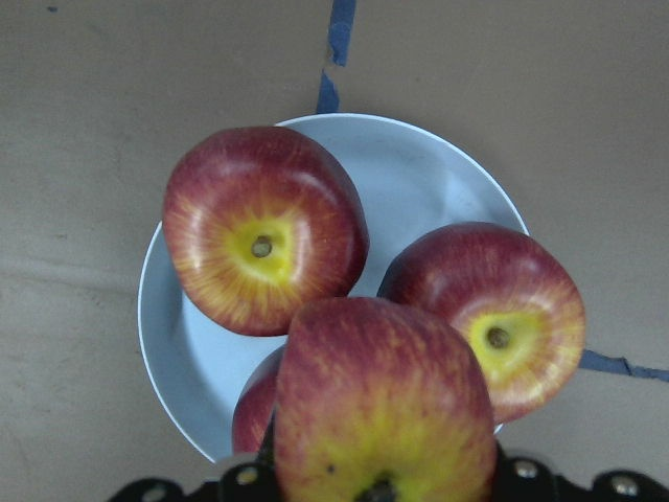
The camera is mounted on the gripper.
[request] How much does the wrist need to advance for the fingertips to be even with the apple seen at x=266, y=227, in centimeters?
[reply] 0.7 cm forward.
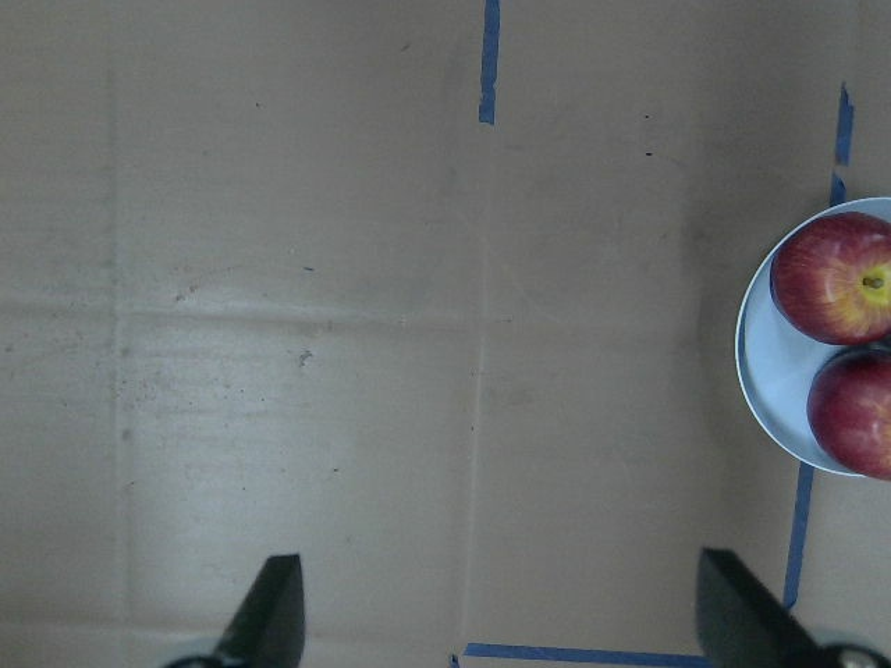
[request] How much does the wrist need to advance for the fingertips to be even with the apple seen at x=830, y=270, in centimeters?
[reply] 21.4 cm forward.
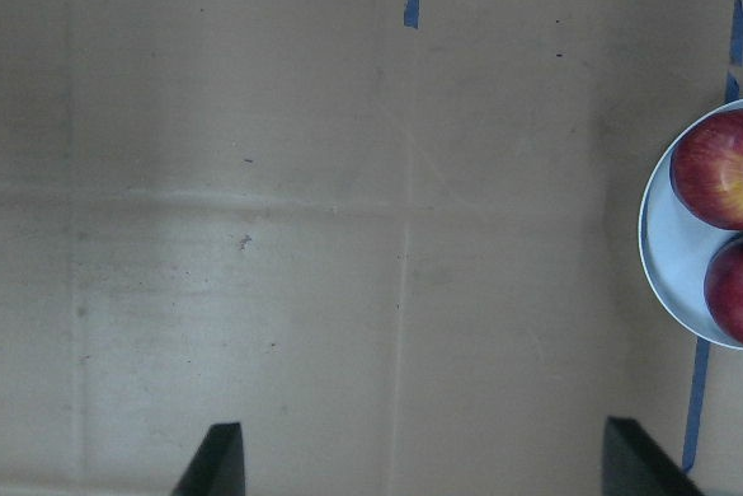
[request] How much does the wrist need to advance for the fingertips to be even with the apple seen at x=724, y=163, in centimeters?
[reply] 21.4 cm forward.
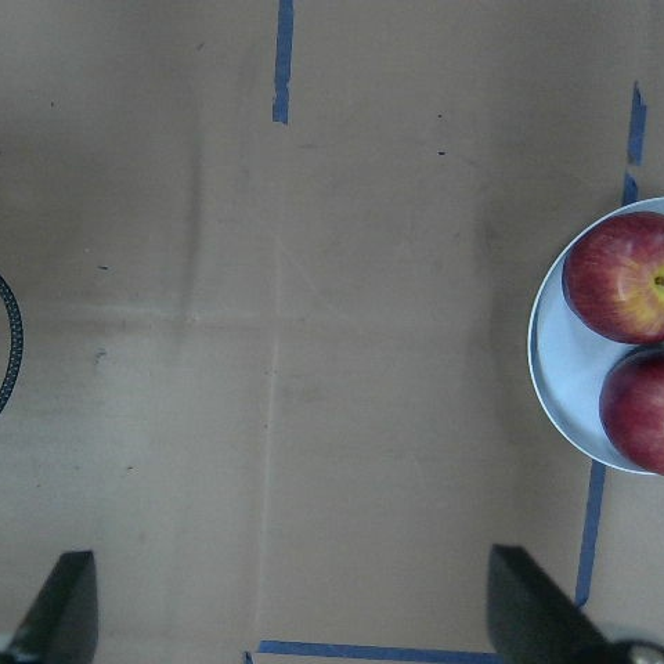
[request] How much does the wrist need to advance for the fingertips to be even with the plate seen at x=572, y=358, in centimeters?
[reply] 27.4 cm forward.
